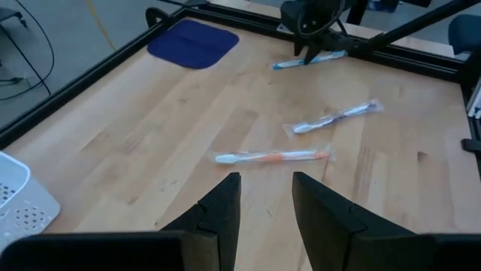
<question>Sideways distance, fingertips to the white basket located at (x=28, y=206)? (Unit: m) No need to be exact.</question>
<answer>Best guess: 0.25 m to the left.</answer>
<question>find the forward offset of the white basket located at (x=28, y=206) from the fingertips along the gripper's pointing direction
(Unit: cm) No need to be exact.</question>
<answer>Around 13 cm to go.</answer>
